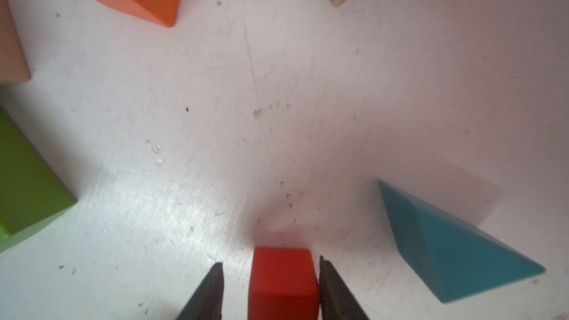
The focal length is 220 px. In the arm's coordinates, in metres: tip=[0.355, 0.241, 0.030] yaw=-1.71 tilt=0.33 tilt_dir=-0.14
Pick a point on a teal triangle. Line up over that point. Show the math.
Teal triangle: pixel (450, 251)
Spot straight below the gripper: (277, 274)
Gap right in the image: about 0.064 m
Gap up in the image: about 0.017 m
Image right, in the arm's axes = (cos(yaw), sin(yaw)) = (cos(-1.71), sin(-1.71)) = (-0.139, -0.990)
Image up, in the arm's axes = (-sin(yaw), cos(yaw)) = (0.990, -0.139)
Move = gap right * image right + gap up * image up = 0.064 * (-0.139, -0.990) + 0.017 * (0.990, -0.139) = (0.008, -0.066) m
Goal = tip + move = (0.355, 0.241) + (0.008, -0.066) = (0.363, 0.175) m
Distance to move = sqrt(0.008^2 + (-0.066)^2) = 0.066 m
Lined up before moving (within 0.02 m)? 0.066 >= 0.02, so no
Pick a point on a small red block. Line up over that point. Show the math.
Small red block: pixel (281, 278)
Spot straight below the gripper: (277, 274)
Gap right in the image: about 0.002 m
Gap up in the image: about 0.005 m
Image right, in the arm's axes = (cos(yaw), sin(yaw)) = (cos(-1.71), sin(-1.71)) = (-0.139, -0.990)
Image up, in the arm's axes = (-sin(yaw), cos(yaw)) = (0.990, -0.139)
Move = gap right * image right + gap up * image up = 0.002 * (-0.139, -0.990) + 0.005 * (0.990, -0.139) = (0.005, -0.003) m
Goal = tip + move = (0.355, 0.241) + (0.005, -0.003) = (0.360, 0.238) m
Distance to move = sqrt(0.005^2 + (-0.003)^2) = 0.006 m
Lined up before moving (within 0.02 m)? 0.006 < 0.02, so yes
